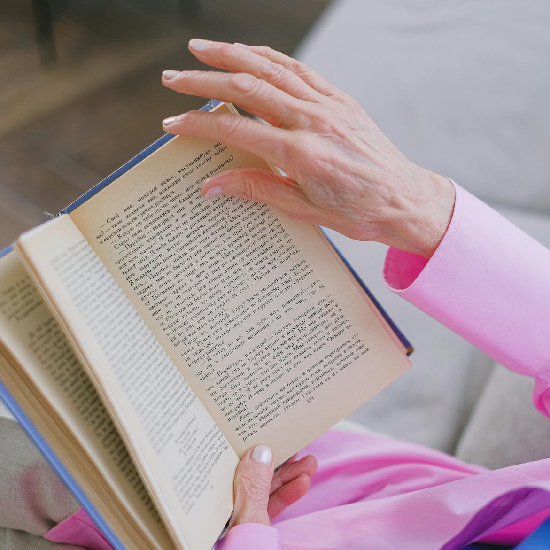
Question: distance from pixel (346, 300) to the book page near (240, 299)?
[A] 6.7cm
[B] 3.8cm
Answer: A

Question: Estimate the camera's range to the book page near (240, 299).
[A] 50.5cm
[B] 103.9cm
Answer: A

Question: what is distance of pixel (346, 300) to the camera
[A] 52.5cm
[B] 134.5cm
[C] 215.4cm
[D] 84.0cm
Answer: A

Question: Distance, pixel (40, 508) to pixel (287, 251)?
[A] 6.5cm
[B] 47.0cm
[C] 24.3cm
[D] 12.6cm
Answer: C

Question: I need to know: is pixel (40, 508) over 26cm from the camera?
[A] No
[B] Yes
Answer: B

